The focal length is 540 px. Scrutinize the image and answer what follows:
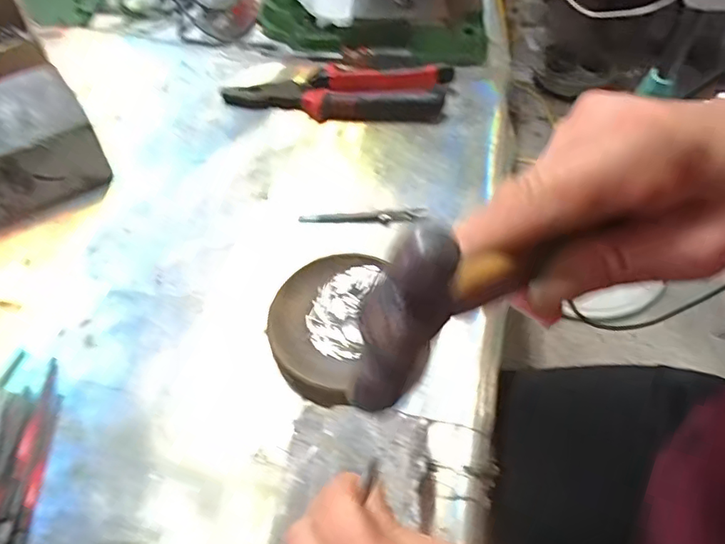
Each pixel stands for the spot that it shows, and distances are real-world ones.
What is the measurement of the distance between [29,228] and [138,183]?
0.094 metres

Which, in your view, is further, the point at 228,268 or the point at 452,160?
the point at 452,160

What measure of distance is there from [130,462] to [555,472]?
32.4 centimetres

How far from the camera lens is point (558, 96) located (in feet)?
4.428

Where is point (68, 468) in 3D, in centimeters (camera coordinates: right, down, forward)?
(-18.4, 12.3, 33.5)

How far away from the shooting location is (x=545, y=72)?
1353mm

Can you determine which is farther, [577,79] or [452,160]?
[577,79]

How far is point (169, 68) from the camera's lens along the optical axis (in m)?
0.574

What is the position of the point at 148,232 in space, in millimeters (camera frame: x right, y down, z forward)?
(-178, -33, 446)

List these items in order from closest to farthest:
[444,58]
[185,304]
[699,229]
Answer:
[699,229] → [185,304] → [444,58]

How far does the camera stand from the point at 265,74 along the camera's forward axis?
1.839 ft

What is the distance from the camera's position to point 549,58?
1.370m

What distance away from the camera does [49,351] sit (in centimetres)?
37.8

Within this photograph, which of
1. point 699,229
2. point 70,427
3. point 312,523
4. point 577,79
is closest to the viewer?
point 699,229

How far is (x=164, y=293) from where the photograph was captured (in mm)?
409

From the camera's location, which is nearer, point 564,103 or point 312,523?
point 312,523

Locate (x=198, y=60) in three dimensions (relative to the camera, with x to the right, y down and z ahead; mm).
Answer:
(-179, -231, 584)

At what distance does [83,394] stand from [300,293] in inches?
6.42

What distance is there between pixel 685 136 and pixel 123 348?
1.193 feet

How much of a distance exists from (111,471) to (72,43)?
490mm

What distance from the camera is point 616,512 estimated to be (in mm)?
421

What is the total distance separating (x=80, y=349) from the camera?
1.252ft

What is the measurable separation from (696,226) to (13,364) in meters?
0.410
